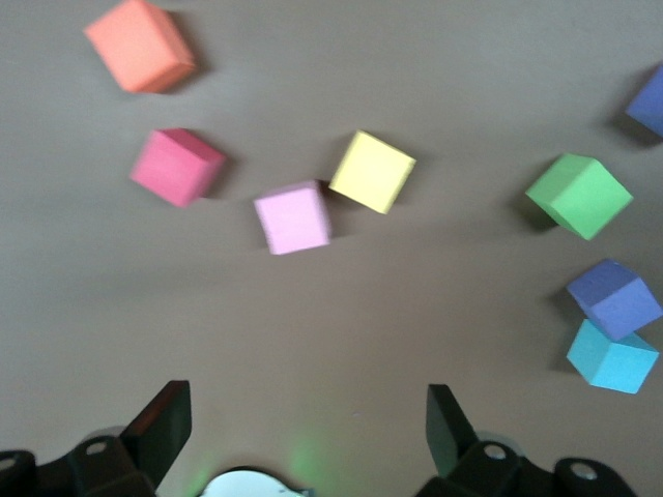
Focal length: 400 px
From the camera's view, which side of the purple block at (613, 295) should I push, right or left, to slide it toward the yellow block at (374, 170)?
right

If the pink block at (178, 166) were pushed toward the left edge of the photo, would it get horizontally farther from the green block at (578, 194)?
yes

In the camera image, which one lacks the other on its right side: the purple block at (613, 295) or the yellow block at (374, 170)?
the purple block

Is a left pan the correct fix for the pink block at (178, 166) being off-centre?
yes

